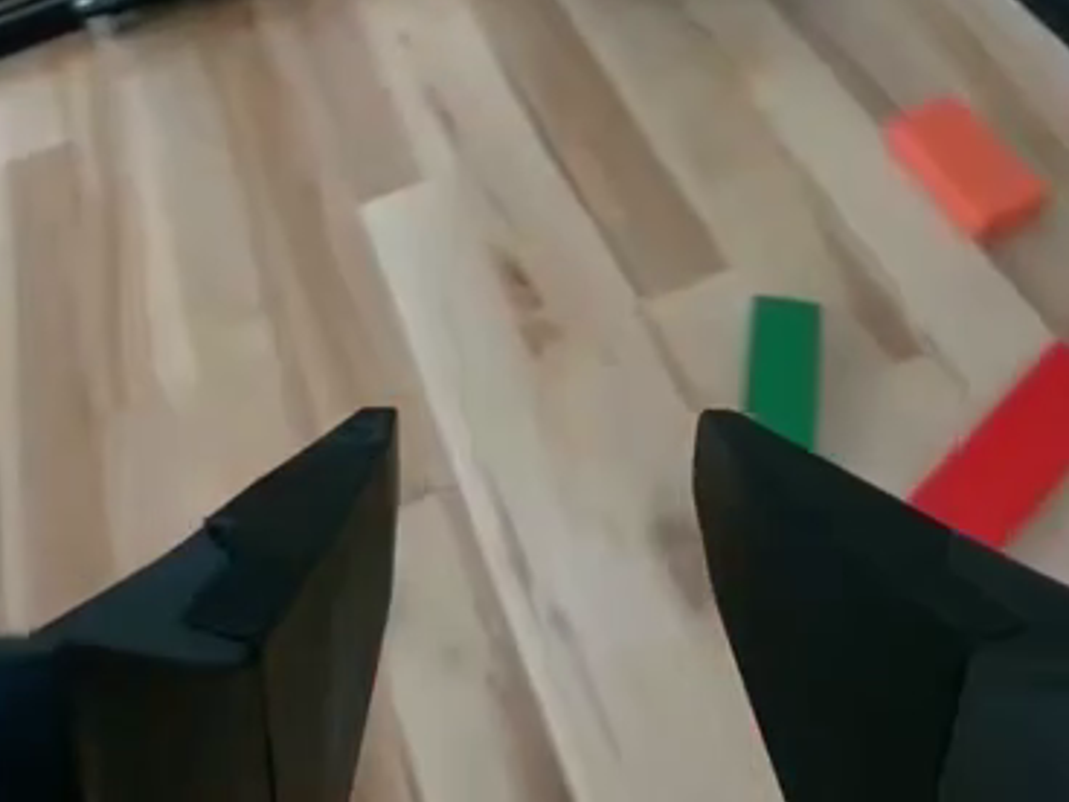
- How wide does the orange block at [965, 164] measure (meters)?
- Roughly 0.038 meters.
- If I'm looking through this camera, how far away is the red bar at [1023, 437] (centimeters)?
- Roughly 30.3 centimeters.
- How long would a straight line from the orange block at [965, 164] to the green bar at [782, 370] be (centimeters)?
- Roughly 11.8 centimeters.
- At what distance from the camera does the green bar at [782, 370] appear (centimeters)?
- Roughly 33.0 centimeters.
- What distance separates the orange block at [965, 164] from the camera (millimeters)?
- Roughly 363 millimeters.
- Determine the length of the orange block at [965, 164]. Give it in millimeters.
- Roughly 64 millimeters.
